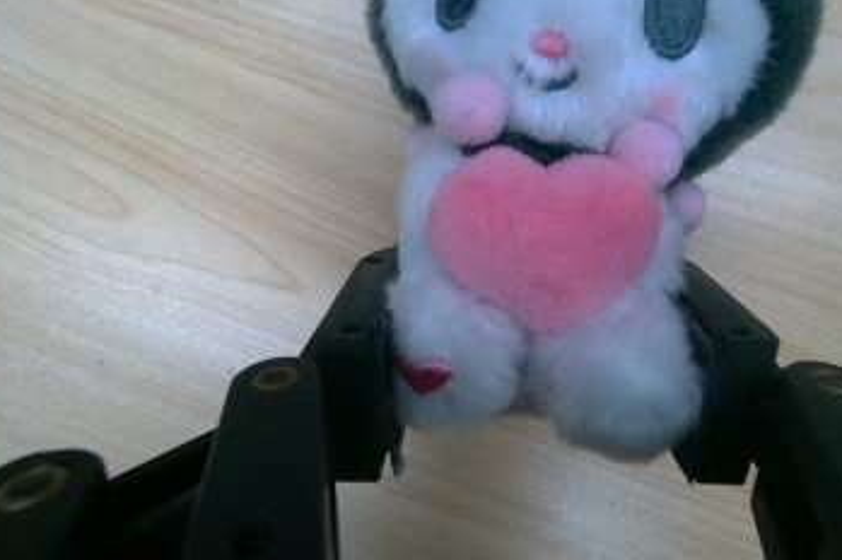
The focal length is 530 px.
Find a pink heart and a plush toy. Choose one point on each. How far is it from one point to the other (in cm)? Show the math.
Pink heart: pixel (541, 230), depth ≈ 5.7 cm
Plush toy: pixel (585, 88), depth ≈ 6.0 cm
Offset across the image ≈ 1.8 cm
Depth offset = 6.0 − 5.7 = 0.3 cm
Distance = √(offset across the image² + depth offset²) = √(1.8² + 0.3²) = 1.8 cm
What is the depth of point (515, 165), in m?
0.06
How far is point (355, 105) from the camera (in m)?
0.14
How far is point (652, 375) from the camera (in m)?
0.06
